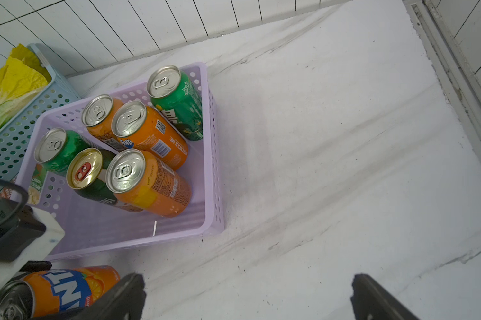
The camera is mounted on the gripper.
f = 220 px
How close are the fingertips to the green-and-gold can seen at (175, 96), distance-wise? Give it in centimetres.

Approximately 26.6 centimetres

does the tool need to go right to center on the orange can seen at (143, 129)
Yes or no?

No

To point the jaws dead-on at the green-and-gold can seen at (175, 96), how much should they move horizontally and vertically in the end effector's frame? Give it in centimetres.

10.3 centimetres left and 3.1 centimetres up

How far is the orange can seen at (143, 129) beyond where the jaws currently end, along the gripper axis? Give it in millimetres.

Approximately 212 millimetres

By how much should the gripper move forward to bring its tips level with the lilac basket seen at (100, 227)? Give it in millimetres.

Approximately 225 millimetres

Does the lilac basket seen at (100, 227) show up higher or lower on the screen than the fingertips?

Higher

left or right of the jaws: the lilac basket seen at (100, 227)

Left

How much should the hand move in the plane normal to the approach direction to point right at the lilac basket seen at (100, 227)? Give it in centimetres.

25.9 centimetres left and 17.5 centimetres down

